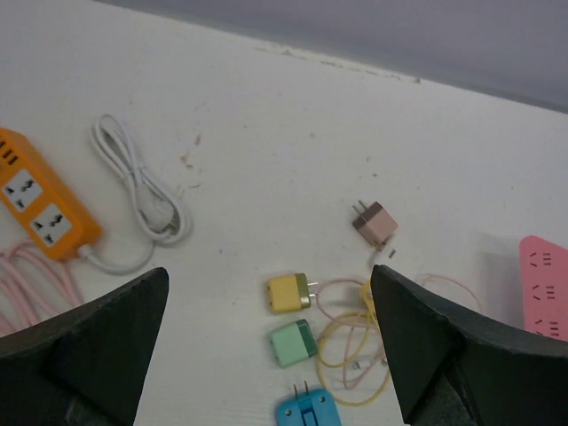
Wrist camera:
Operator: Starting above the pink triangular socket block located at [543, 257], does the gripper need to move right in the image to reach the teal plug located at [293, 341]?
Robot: No.
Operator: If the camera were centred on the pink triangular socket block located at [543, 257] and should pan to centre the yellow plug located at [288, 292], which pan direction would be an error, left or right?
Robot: Right.
